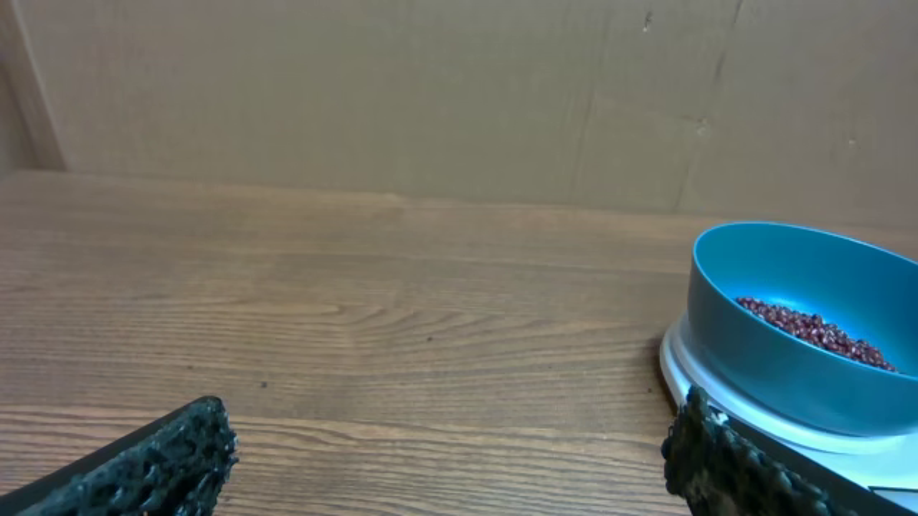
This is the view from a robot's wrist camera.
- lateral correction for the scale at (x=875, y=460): Right
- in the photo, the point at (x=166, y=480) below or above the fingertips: Below
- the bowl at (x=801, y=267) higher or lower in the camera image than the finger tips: Higher
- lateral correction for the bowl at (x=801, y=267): Right
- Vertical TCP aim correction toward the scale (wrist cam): Down
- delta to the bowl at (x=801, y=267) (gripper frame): 26.4 cm to the right, 9.1 cm down, 24.8 cm forward
